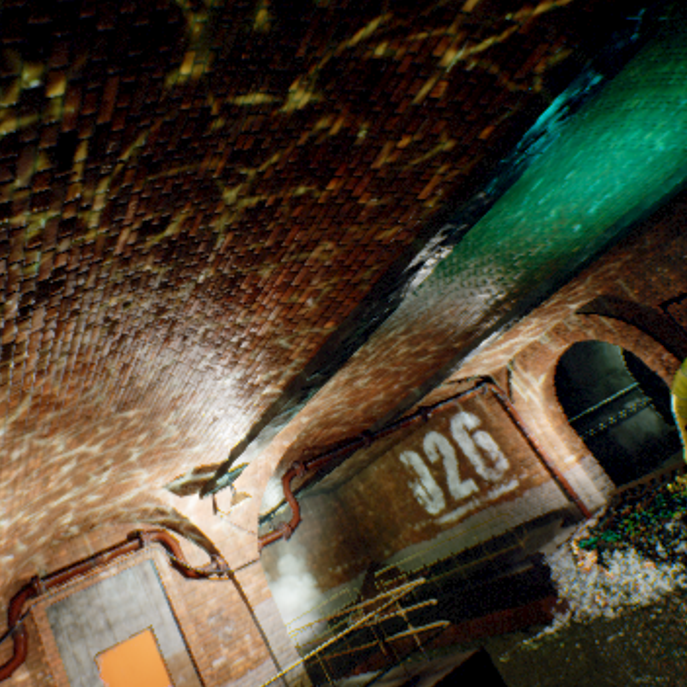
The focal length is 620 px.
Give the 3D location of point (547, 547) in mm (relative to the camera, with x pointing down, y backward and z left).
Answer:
(4755, -16092, -4644)

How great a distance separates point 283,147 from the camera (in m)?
4.23

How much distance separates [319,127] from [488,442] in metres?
16.2

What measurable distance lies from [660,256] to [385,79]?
39.9 ft

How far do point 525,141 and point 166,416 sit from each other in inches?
204

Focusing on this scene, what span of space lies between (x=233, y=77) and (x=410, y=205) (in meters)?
2.53

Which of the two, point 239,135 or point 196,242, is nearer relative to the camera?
point 239,135

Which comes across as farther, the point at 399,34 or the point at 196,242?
the point at 196,242

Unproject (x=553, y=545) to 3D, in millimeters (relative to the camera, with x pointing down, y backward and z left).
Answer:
(4715, -16139, -4789)

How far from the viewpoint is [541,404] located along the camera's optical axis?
1775 cm

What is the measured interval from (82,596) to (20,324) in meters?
8.30

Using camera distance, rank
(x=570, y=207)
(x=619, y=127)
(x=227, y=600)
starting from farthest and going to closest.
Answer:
(x=227, y=600) → (x=570, y=207) → (x=619, y=127)

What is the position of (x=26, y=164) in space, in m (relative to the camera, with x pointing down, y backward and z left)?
(-0.89, -2.84, 1.57)

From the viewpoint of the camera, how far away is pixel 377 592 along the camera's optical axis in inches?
919

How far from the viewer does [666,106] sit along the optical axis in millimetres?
7641

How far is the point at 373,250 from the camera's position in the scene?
6049 millimetres

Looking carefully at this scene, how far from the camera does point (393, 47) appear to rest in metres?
3.92

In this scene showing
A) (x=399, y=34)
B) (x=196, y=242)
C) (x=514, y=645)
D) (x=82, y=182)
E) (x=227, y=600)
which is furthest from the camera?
(x=514, y=645)

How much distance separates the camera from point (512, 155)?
5.26m

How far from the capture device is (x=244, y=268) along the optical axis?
5.44 metres

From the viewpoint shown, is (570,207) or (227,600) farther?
(227,600)

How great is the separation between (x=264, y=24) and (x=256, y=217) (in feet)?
5.89

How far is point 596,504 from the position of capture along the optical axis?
57.0 feet
